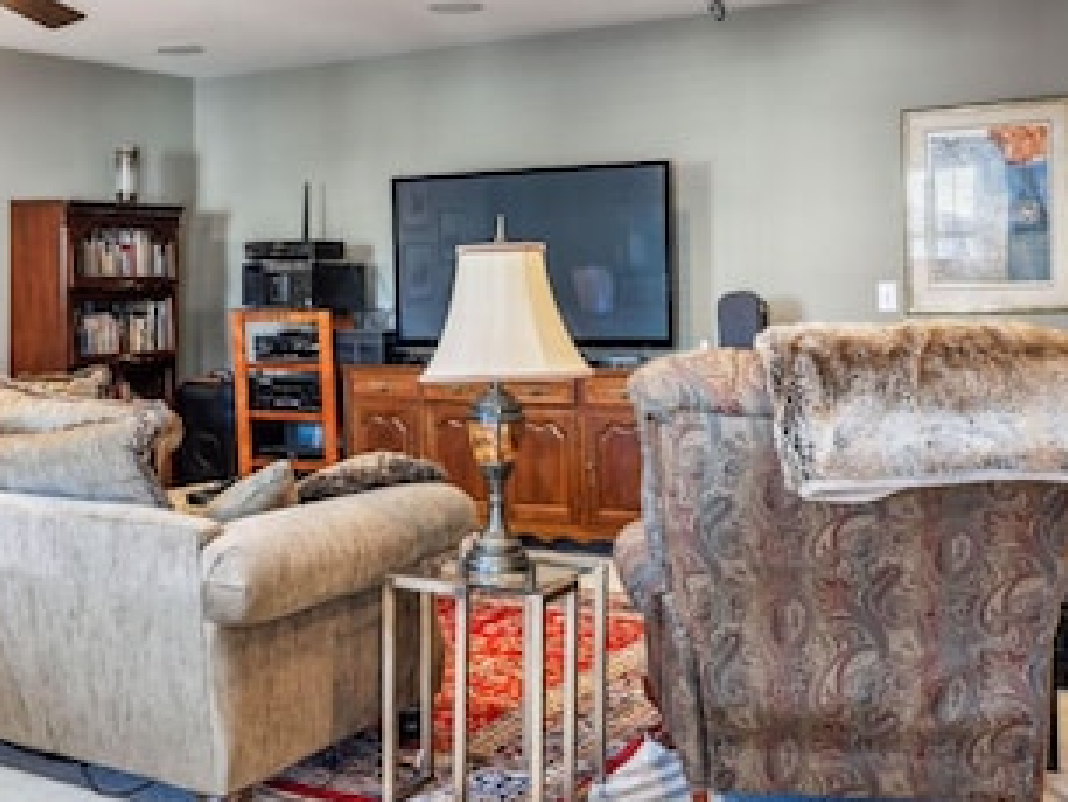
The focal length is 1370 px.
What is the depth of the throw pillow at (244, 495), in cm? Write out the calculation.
Edges: (203, 506), (296, 479)
Actual size ≈ 21.5 cm
Size in pixels = √((296 − 203)² + (506 − 479)²) = 97 px
Depth = focal length × actual size ÷ size in pixels = 1370 × 21.5 ÷ 97 = 303.7 cm
